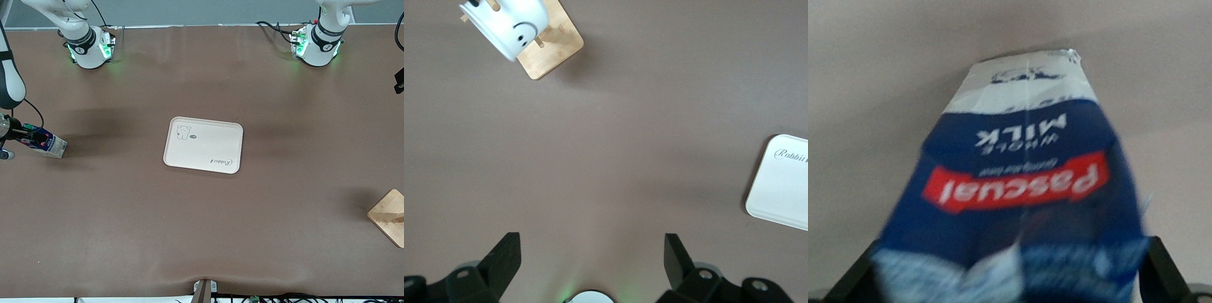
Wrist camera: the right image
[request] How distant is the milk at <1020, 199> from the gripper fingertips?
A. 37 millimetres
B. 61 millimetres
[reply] B. 61 millimetres
